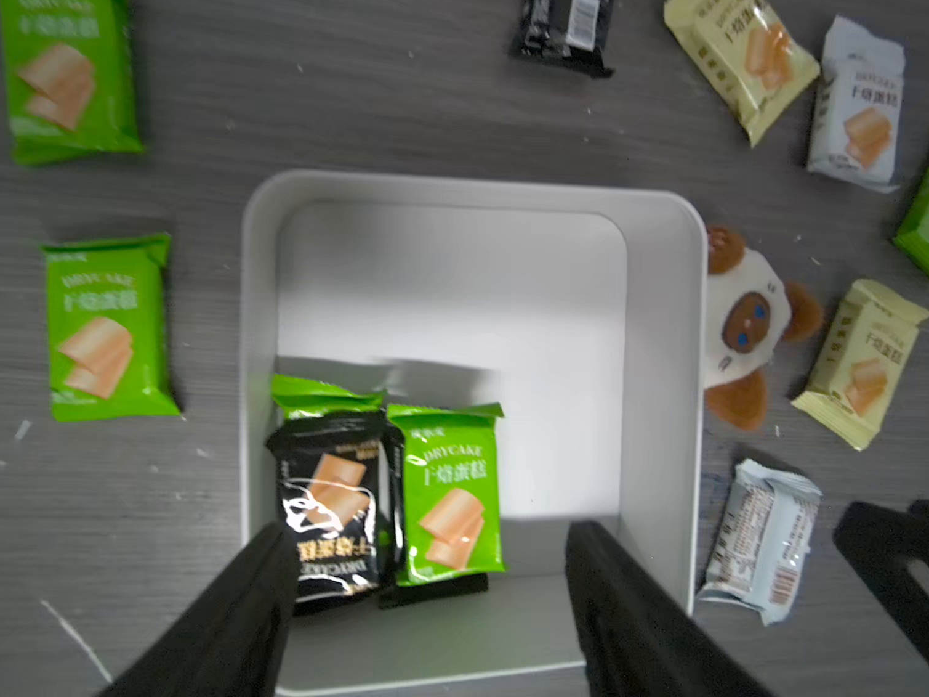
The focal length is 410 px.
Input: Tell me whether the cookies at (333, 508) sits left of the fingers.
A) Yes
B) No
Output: A
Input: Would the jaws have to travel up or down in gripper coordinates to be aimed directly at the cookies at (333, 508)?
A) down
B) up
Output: A
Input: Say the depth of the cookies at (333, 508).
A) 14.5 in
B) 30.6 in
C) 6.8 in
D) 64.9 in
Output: C
